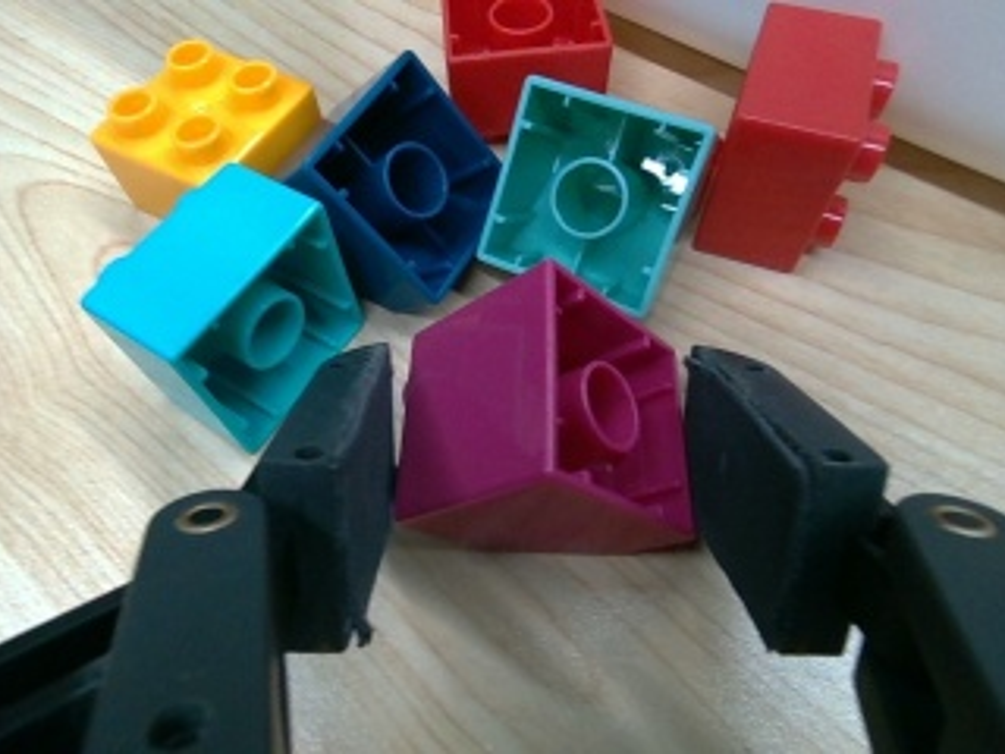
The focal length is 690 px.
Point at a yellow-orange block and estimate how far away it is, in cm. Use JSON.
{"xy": [221, 111], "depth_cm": 13.0}
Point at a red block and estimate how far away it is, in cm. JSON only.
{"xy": [805, 139], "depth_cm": 10.2}
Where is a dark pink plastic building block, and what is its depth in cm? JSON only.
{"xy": [541, 444], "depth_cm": 7.1}
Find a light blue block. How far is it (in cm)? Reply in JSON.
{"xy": [227, 306], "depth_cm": 9.3}
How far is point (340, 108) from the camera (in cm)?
14.2
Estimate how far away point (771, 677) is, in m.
0.094
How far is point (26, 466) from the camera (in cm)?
11.6
